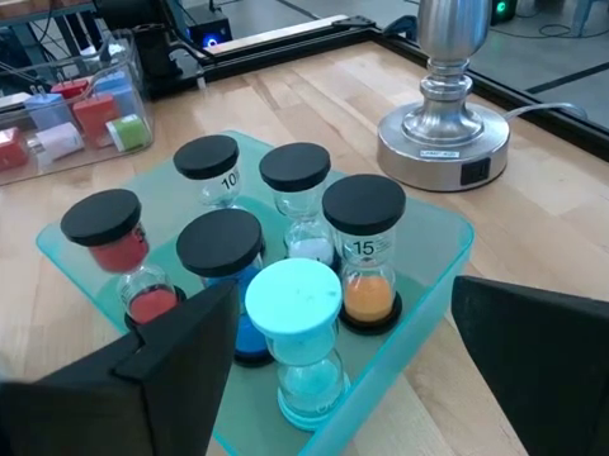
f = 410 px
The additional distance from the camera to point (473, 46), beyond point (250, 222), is 11.1 cm.
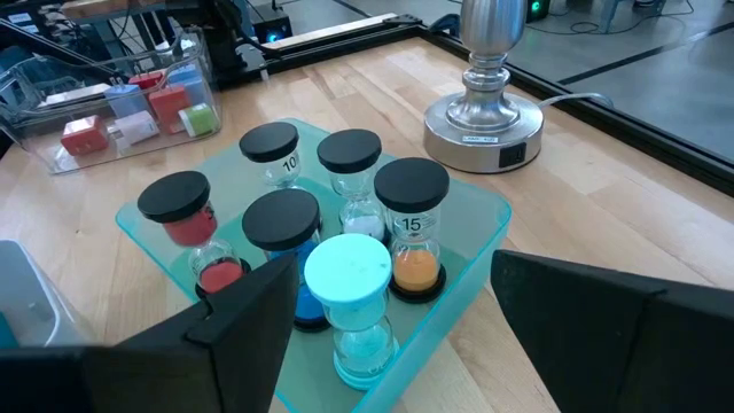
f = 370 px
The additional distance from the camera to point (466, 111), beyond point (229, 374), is 32.7 cm.
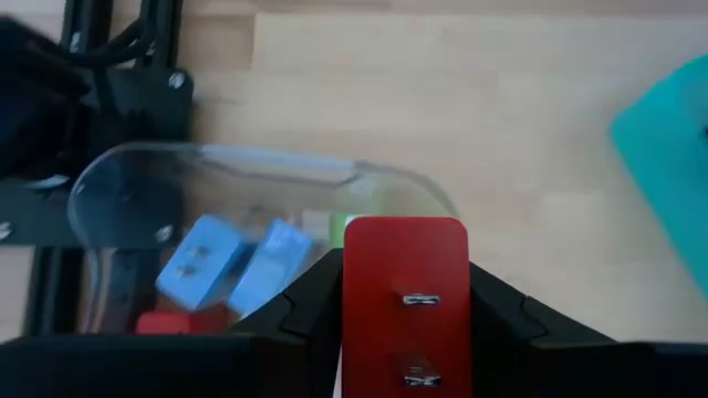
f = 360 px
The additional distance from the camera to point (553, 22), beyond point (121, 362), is 24.2 cm.
